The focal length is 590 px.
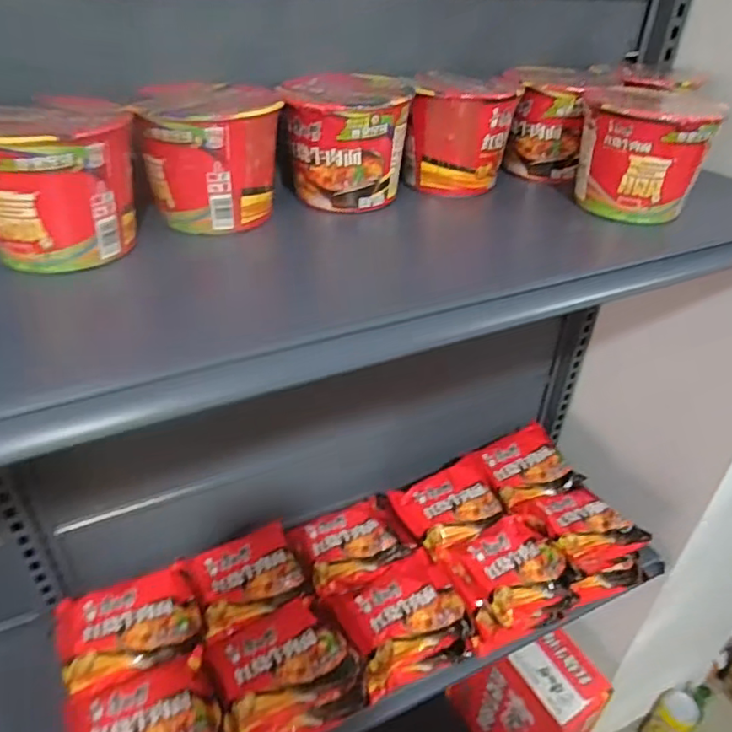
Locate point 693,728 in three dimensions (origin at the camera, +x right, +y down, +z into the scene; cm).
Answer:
(74.2, 82.0, 134.3)

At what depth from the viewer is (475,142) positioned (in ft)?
1.995

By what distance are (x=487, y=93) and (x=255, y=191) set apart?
10.13 inches

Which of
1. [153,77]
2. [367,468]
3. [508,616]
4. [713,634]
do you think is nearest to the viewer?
[153,77]

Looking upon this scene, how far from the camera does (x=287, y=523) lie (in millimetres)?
1034

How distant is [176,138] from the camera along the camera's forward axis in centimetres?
48.0

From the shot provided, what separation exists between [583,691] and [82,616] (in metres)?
0.877

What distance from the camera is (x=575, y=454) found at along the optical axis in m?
1.103

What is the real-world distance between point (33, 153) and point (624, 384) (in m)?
0.913

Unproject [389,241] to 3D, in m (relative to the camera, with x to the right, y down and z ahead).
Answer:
(0.025, -0.134, 0.641)

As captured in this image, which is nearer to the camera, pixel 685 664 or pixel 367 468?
pixel 367 468

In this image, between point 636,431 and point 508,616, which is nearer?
point 508,616

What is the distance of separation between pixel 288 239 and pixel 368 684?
0.554 metres

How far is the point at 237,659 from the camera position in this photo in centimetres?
72.4

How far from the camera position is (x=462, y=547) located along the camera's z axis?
82.6 cm

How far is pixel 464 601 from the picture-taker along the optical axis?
32.07 inches

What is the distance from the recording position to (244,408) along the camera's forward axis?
101.6 cm

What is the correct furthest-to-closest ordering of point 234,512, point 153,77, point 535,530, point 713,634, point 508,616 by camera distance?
point 713,634, point 234,512, point 535,530, point 508,616, point 153,77

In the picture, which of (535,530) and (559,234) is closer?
(559,234)

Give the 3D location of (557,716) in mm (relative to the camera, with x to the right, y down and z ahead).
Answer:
(340, 622, 1052)

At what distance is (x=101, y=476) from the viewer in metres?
0.822

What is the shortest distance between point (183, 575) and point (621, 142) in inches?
29.52

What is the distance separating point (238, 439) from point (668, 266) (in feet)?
2.315
